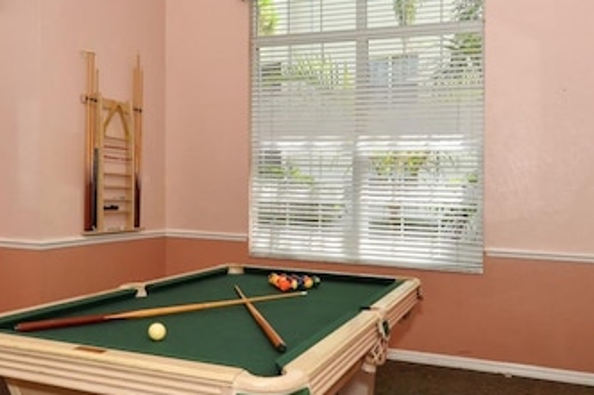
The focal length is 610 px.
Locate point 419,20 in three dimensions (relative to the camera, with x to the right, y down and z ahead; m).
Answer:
(0.83, -1.22, 4.34)

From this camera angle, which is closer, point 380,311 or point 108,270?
point 380,311

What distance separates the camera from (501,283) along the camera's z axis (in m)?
4.18

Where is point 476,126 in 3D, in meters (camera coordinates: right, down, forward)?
(1.19, -0.48, 4.23)

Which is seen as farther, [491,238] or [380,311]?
[491,238]

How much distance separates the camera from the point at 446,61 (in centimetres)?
429

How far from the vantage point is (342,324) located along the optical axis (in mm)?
1989

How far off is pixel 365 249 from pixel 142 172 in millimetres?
1774

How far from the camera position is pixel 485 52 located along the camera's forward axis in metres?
4.22

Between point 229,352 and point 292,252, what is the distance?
9.51ft

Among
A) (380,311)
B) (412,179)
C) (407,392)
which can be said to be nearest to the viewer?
(380,311)

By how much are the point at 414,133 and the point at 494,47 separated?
0.75 m

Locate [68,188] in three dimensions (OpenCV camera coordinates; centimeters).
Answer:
(-145, -6, 375)

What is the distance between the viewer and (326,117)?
4.53 meters

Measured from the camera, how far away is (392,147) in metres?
4.38

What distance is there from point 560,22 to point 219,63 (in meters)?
2.39

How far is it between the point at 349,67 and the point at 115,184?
6.21 ft

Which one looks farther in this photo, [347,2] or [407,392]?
[347,2]

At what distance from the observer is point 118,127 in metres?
4.30

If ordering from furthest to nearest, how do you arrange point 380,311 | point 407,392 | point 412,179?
point 412,179
point 407,392
point 380,311

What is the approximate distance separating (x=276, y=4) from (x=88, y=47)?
4.87 feet

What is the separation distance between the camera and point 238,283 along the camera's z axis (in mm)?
3106

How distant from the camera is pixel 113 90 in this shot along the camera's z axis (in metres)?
4.23
